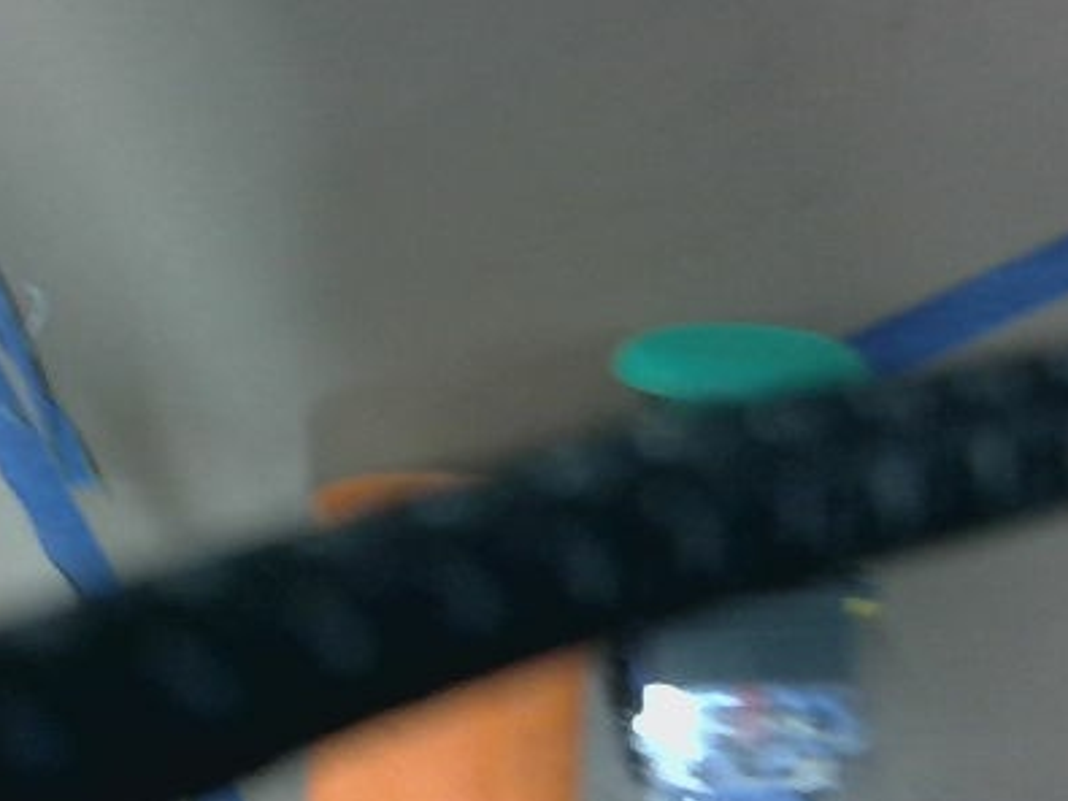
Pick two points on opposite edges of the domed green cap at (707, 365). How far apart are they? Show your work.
Real size ≈ 4.2 cm
Edges: (612, 365), (866, 365)
Apparent size = 866 - 612 = 254 px
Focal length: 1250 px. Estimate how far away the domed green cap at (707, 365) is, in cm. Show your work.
Distance = focal length × real size / apparent size = 1250 × 4.2 / 254 = 20.7 cm
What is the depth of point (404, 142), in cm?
21.6
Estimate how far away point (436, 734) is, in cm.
19.6
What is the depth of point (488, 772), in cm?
19.8
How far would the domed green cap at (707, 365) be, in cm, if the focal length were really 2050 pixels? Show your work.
Distance = focal length × real size / apparent size = 2050 × 4.2 / 254 = 33.9 cm
